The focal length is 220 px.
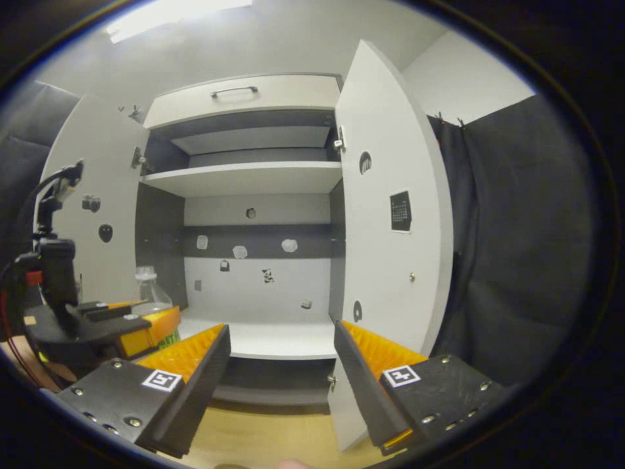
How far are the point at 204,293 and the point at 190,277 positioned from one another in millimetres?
84

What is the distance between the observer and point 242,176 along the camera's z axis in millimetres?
451

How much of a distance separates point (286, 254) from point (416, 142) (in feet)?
1.903

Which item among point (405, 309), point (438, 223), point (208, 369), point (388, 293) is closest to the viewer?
point (208, 369)

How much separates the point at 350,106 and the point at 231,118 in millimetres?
290

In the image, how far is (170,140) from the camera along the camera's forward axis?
456 mm

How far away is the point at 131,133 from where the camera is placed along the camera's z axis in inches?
10.87

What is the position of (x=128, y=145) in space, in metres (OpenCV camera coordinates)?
(-0.382, -0.227, 0.280)

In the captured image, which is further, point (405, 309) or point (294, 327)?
point (294, 327)

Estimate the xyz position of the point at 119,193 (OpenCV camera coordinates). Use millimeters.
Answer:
(-381, -101, 282)

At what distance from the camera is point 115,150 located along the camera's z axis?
24.1 centimetres

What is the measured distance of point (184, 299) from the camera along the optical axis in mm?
610

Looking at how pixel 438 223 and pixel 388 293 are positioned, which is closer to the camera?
pixel 438 223

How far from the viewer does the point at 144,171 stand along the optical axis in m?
0.362

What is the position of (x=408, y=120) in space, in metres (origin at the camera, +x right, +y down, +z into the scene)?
(0.094, -0.119, 0.154)

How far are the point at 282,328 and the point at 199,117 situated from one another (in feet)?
2.233

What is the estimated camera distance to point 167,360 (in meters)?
0.071

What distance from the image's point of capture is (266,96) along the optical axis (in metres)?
0.381

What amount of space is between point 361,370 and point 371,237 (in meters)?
0.211

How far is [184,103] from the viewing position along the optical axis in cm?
35.6

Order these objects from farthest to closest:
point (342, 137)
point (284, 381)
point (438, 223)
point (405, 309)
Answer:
point (284, 381), point (342, 137), point (405, 309), point (438, 223)

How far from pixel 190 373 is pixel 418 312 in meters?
0.174

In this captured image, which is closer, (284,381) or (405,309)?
(405,309)
